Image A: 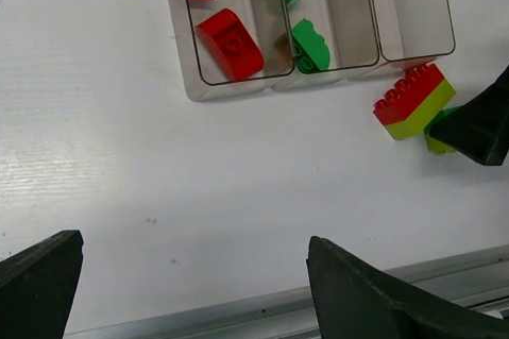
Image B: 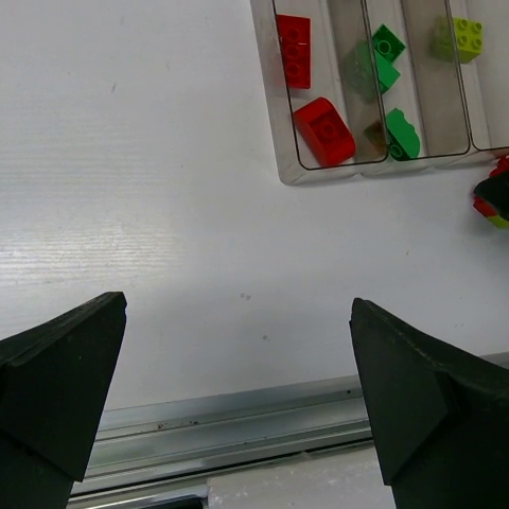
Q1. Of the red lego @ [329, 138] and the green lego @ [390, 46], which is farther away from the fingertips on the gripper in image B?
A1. green lego

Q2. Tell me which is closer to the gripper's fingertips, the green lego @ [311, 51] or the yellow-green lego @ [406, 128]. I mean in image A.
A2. green lego

